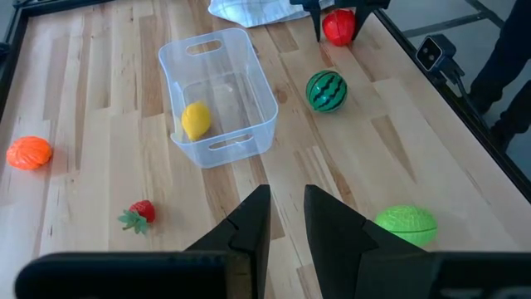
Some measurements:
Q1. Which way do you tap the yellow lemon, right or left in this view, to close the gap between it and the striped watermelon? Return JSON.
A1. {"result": "right"}

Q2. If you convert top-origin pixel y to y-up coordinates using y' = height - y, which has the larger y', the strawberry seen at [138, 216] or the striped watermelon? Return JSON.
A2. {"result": "the striped watermelon"}

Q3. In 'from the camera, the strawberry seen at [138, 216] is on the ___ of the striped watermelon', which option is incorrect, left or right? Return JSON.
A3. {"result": "right"}

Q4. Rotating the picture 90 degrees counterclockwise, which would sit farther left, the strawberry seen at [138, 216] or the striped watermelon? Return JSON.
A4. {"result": "the striped watermelon"}

